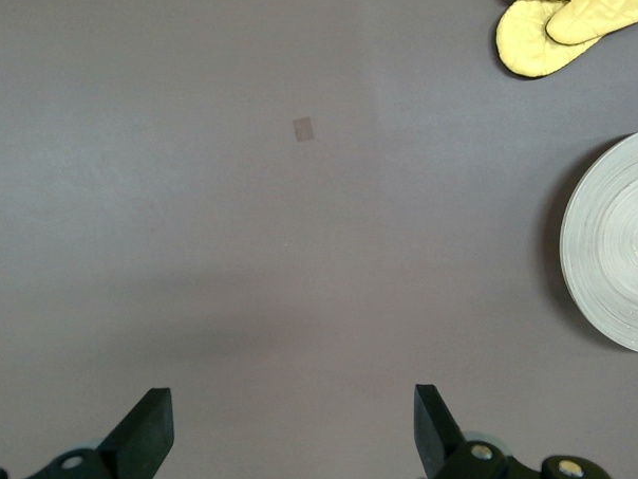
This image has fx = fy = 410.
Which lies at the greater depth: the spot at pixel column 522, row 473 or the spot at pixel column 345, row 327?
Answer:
spot at pixel column 345, row 327
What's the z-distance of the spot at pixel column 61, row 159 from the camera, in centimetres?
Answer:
56.8
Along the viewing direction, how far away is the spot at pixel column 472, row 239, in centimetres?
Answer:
55.2
